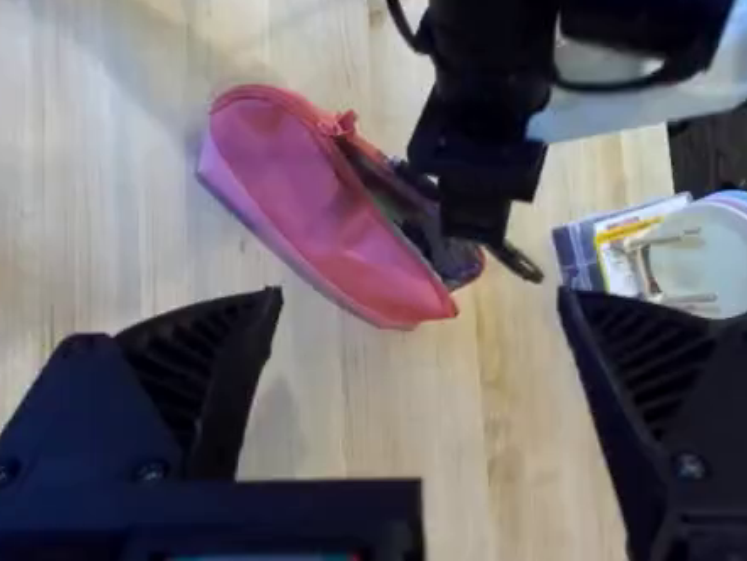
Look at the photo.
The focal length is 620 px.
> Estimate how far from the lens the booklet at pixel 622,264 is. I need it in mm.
627 mm
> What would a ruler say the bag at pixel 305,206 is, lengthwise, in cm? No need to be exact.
23 cm
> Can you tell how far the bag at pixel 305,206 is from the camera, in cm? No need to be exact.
43 cm
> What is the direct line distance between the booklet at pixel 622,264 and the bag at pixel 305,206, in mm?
350 mm
